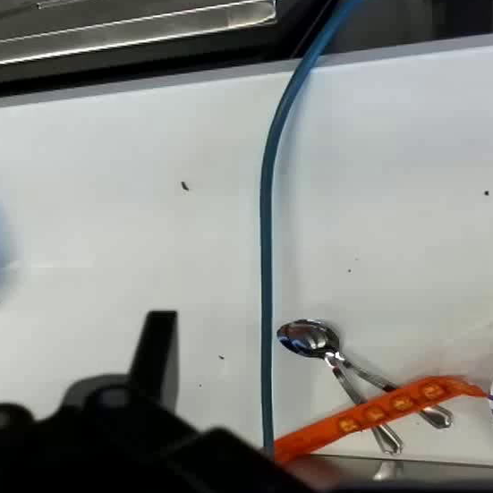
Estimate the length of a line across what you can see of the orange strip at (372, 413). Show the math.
Actual span ≈ 17.8 cm
Opposite edges: (273, 446), (466, 383)
Span in the image = √((466 - 273)² + (446 - 383)²) = 203 px
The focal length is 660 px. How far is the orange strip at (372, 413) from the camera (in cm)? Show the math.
Distance from the camera = focal length × actual span / span in the image = 660 × 17.8 / 203 = 57.9 cm
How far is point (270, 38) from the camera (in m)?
0.49
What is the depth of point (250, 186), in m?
0.48
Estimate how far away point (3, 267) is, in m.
0.57
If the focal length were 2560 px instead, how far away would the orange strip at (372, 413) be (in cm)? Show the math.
Distance from the camera = focal length × actual span / span in the image = 2560 × 17.8 / 203 = 224.5 cm
